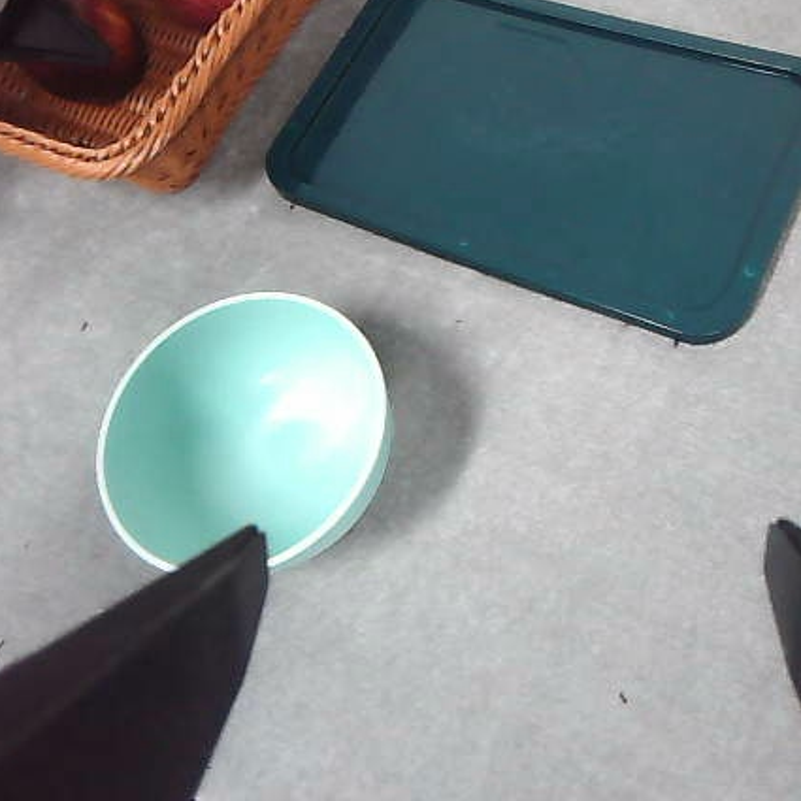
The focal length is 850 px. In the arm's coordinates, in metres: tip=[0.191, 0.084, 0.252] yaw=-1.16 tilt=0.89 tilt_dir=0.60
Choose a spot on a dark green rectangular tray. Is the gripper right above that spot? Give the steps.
Dark green rectangular tray: at (558, 142)
Spot straight below the gripper: (644, 711)
Gap right in the picture ≈ -0.026 m
Gap up in the picture ≈ 0.268 m
Picture right, in the arm's axes = (cos(yaw), sin(yaw)) = (cos(-1.16), sin(-1.16)) = (0.399, -0.917)
Picture up, in the arm's axes = (-sin(yaw), cos(yaw)) = (0.917, 0.399)
Move = gap right × picture right + gap up × picture up = -0.026 × (0.399, -0.917) + 0.268 × (0.917, 0.399) = (0.235, 0.131) m
Target = tip + move = (0.191, 0.084) + (0.235, 0.131) = (0.426, 0.215) m
Length of the move = √(0.235² + 0.131²) = 0.269 m
Lined up (within 0.02 m)? 0.269 ≥ 0.02, so no
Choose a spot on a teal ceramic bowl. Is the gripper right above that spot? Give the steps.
Teal ceramic bowl: at (245, 430)
Spot straight below the gripper: (644, 711)
Gap right in the picture ≈ -0.177 m
Gap up in the picture ≈ 0.121 m
Picture right, in the arm's axes = (cos(yaw), sin(yaw)) = (cos(-1.16), sin(-1.16)) = (0.399, -0.917)
Picture up, in the arm's axes = (-sin(yaw), cos(yaw)) = (0.917, 0.399)
Move = gap right × picture right + gap up × picture up = -0.177 × (0.399, -0.917) + 0.121 × (0.917, 0.399) = (0.040, 0.211) m
Target = tip + move = (0.191, 0.084) + (0.040, 0.211) = (0.231, 0.295) m
Length of the move = √(0.040² + 0.211²) = 0.215 m
Lined up (within 0.02 m)? 0.215 ≥ 0.02, so no
